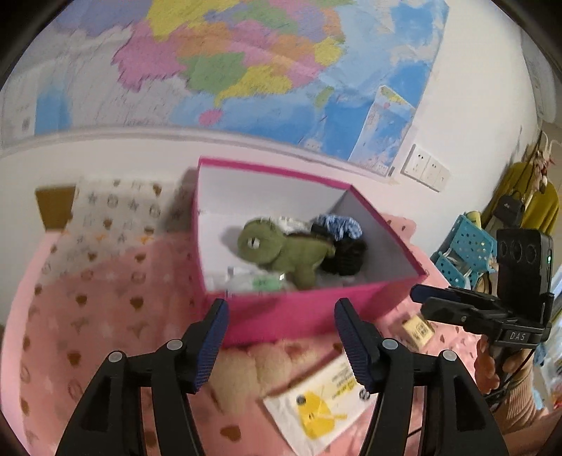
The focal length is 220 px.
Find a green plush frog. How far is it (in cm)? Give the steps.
Location: (264, 246)
Endpoints: (243, 228), (316, 267)
Apparent size = √((316 - 243)² + (267 - 228)²) = 83 px
Actual size ≈ 11.1 cm
Distance = focal length · actual size / apparent size = 220 · 11.1 / 83 = 29.4 cm
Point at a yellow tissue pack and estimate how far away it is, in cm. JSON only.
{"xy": [322, 406], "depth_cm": 17.6}
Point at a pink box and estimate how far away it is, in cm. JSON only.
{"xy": [233, 192], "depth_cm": 34.6}
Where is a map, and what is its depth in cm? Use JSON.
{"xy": [330, 78], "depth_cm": 27.4}
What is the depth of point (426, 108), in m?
0.349
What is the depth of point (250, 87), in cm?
25.8
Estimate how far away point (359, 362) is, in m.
0.075
